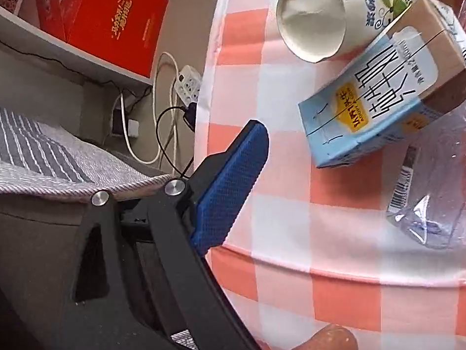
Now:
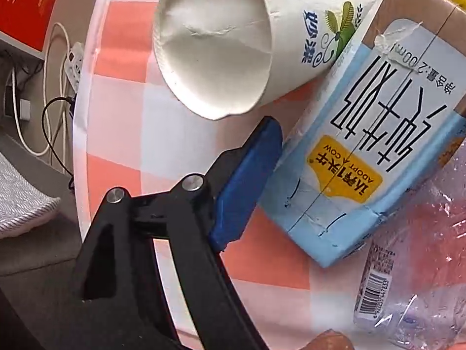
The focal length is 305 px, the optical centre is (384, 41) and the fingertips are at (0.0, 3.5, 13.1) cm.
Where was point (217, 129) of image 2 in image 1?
[315, 71]
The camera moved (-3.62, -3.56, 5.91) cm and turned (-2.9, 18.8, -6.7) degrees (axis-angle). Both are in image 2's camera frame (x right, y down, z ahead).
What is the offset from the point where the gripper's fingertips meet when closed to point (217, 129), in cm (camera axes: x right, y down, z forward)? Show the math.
Same point in image 1: (315, 71)
Lens distortion: too large to triangulate
Depth by eye ≈ 14.8 cm
Right of the camera ≈ -9.4 cm
Down from the camera ≈ 5.0 cm
From the fingertips = (right, down, depth) - fingertips = (-9.4, 5.0, 14.8) - (0.0, 3.5, 13.1) = (-9.4, 1.5, 1.7) cm
Between the fingers? no
